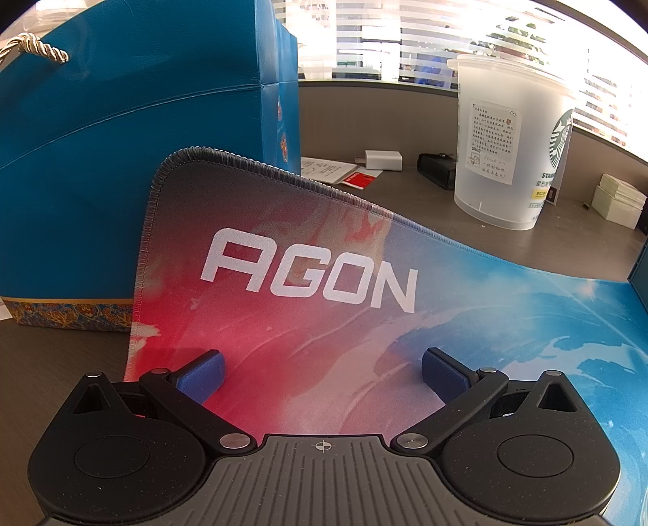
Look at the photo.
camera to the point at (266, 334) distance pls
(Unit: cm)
Approximately 16.1 cm.
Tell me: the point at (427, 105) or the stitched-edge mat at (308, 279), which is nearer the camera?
The closer one is the stitched-edge mat at (308, 279).
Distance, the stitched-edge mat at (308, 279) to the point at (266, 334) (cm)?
It comes to 3.8 cm.
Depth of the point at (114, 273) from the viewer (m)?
It's 0.145 m away.
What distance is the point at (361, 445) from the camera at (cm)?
Around 5.6 cm.
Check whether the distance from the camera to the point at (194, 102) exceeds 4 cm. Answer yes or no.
yes
